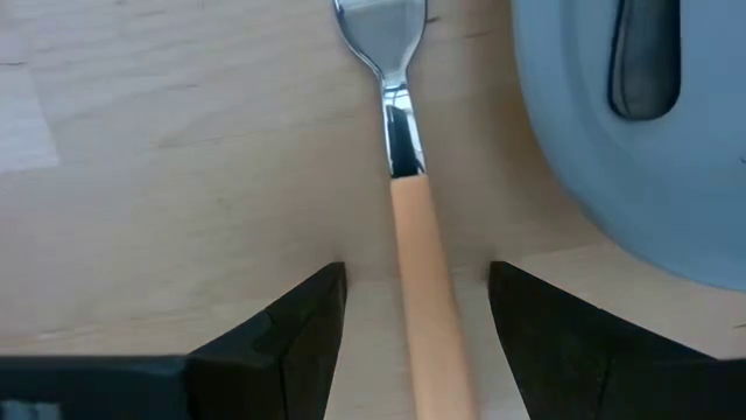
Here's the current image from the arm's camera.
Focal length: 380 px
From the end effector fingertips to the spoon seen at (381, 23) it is 0.07 m.
